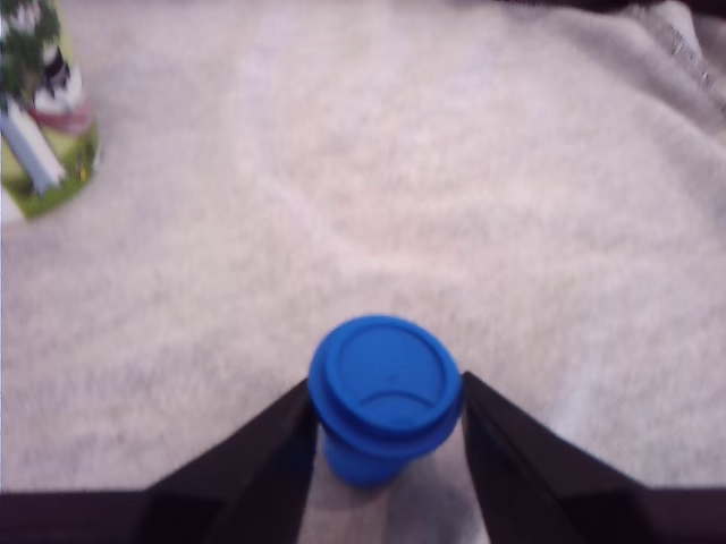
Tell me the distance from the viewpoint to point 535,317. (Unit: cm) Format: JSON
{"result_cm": 16.9}
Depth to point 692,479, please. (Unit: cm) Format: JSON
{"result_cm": 14.3}
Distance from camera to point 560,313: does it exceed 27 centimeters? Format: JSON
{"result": false}
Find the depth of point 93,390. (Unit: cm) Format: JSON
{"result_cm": 14.7}
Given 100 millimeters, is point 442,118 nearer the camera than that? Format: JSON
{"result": false}
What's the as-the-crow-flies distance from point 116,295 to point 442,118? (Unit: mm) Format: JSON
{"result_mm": 144}
